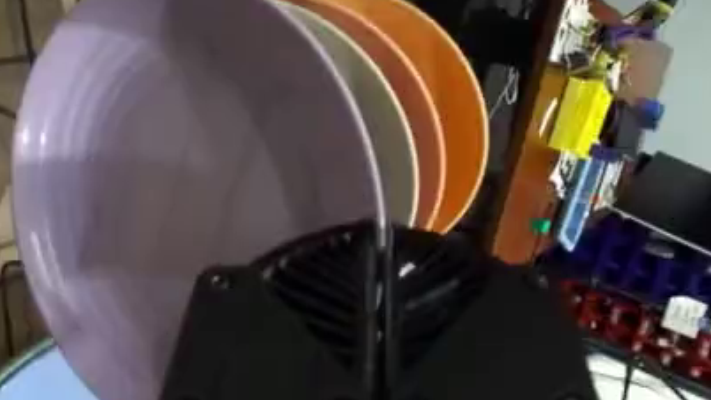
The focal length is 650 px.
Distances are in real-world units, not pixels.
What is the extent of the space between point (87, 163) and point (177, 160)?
3.6cm

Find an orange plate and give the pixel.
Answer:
[443,108]

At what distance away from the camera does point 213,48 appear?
0.22 meters

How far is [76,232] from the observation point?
0.24 m

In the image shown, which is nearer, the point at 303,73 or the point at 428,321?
the point at 428,321

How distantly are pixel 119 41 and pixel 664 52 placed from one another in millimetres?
3178

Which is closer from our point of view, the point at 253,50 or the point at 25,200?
the point at 253,50

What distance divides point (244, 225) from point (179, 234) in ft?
0.09

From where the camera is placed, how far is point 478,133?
1.212 ft

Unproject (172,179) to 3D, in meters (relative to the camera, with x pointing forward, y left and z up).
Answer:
(0.234, 0.066, 0.007)

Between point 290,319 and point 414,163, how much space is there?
0.17 m

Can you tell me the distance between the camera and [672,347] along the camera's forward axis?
479.8 centimetres

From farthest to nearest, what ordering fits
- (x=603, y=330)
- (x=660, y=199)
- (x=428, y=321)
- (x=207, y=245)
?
(x=603, y=330) > (x=660, y=199) > (x=207, y=245) > (x=428, y=321)

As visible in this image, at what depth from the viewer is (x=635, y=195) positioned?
2.75 meters

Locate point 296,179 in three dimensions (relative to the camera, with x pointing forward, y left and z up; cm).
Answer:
(21.2, 1.9, 0.7)

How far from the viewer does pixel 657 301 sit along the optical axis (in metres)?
4.76

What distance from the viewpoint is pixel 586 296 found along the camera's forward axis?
5.08 metres

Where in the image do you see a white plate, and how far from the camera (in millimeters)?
(389, 144), 316 millimeters

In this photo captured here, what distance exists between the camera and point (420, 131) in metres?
0.32
